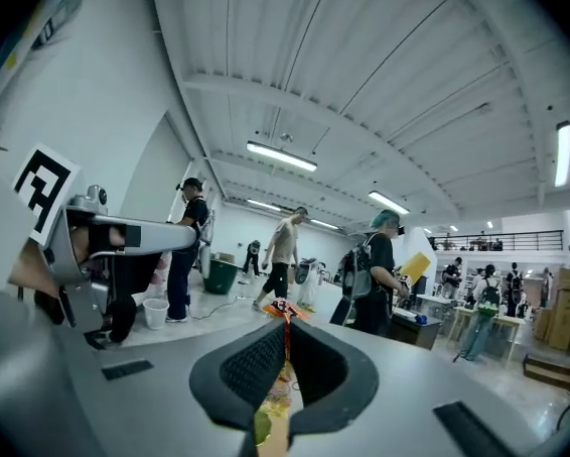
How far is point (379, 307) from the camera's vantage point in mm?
896

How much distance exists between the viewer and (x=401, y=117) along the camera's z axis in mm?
1347

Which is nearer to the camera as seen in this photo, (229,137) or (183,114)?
(183,114)

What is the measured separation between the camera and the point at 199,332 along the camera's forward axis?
1.349m

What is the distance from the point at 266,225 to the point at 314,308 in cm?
314.7

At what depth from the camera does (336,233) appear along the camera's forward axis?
531.2 cm

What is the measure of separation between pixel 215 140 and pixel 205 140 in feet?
0.632

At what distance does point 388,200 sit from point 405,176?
57.7 cm

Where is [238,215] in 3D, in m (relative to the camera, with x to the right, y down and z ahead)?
(-1.612, -0.462, 5.158)

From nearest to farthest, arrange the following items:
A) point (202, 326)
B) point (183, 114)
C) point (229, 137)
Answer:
point (202, 326) < point (183, 114) < point (229, 137)

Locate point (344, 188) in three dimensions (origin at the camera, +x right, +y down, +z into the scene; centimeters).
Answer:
(141.3, -97.2, 345.2)

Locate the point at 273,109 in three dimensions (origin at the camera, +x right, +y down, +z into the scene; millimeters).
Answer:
(-163, -1634, 1834)

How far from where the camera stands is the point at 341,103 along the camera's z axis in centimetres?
149.6

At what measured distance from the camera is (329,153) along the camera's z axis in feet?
8.090

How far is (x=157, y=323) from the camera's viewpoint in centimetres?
110.1

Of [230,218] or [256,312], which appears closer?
[256,312]

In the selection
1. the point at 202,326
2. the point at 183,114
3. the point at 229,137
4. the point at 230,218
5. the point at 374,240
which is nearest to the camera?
the point at 374,240

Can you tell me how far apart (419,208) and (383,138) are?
2.462 m

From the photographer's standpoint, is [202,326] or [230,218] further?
[230,218]

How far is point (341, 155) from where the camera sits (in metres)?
2.431

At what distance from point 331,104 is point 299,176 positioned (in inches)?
77.53

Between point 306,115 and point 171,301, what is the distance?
2628 millimetres

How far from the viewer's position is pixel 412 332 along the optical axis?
2.726 ft
